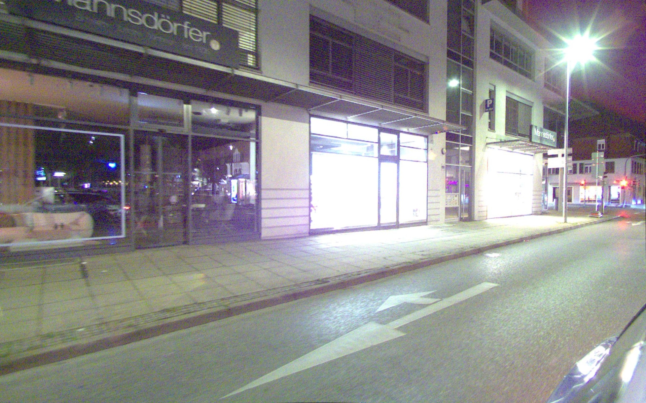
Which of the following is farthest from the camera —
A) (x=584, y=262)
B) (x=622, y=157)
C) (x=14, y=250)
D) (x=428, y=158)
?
(x=622, y=157)

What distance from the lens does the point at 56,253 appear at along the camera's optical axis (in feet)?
20.4

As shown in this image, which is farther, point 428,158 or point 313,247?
point 428,158

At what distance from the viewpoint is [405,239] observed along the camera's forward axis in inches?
371

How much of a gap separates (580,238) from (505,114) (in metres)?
9.04

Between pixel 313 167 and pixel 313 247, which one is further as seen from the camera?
pixel 313 167

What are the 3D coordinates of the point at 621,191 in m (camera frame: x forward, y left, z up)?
(46.73, -42.39, 0.87)

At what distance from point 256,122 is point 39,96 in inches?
205

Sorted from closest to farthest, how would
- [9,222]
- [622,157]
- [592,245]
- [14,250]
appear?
[14,250] < [9,222] < [592,245] < [622,157]

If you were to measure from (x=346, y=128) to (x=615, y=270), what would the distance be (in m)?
8.46

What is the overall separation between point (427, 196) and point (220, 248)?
9119 mm

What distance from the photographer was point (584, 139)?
44.5m

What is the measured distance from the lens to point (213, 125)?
1182cm

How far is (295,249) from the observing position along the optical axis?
769 cm

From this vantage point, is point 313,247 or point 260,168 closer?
point 313,247

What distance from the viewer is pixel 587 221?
53.1 feet

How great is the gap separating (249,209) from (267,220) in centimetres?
160

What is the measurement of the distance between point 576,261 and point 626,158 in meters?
46.7

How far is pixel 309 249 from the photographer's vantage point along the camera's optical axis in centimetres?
770

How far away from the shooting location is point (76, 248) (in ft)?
21.1

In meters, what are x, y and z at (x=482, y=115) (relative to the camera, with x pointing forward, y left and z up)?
(16.29, -7.99, 3.86)

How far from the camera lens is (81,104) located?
29.3 ft

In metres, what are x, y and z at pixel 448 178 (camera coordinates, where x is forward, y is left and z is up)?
(17.28, -6.72, 0.96)
